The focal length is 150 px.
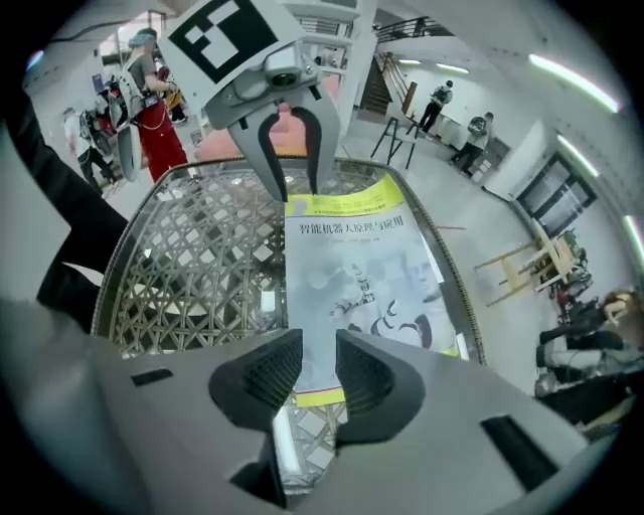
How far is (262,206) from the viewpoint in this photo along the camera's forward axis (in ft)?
0.811

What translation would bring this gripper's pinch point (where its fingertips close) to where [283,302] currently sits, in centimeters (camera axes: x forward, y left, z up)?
(6.8, 3.7, -0.2)

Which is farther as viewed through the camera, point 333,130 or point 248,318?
point 248,318

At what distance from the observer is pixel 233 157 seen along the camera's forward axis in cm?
30.3

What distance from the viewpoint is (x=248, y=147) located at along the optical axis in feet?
0.375

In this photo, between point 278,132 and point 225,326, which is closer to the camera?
point 225,326

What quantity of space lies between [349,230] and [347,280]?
0.070 m

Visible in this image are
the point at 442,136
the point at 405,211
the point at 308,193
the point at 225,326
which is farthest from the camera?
the point at 442,136

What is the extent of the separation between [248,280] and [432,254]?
28.5cm

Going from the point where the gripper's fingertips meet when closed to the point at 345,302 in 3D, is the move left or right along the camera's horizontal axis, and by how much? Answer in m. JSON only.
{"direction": "right", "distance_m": 0.034}

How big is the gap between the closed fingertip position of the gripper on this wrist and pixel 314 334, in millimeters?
43

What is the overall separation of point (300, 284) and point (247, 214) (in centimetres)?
15.8

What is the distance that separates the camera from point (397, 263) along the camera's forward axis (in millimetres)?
182

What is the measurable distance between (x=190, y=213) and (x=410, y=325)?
1.225 feet

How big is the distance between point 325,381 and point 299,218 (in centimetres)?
19.3

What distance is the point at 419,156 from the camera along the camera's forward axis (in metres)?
2.367

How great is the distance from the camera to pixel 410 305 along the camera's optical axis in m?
0.159

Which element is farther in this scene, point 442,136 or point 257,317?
point 442,136

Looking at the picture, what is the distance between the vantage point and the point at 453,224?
1401mm

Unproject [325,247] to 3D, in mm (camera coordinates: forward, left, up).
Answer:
(184, -7, 10)

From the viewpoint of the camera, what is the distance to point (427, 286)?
0.551 ft

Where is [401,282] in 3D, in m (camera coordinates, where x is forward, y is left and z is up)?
(0.171, -0.100, -0.032)

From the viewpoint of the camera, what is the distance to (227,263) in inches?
7.45

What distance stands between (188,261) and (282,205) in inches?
6.79

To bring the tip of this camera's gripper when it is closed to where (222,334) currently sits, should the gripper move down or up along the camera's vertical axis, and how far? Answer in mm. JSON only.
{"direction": "down", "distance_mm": 36}

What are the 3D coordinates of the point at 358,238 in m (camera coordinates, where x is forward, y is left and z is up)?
(0.196, -0.051, 0.023)

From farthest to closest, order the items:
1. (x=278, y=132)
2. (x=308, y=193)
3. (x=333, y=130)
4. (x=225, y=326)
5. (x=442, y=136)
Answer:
(x=442, y=136), (x=278, y=132), (x=308, y=193), (x=225, y=326), (x=333, y=130)
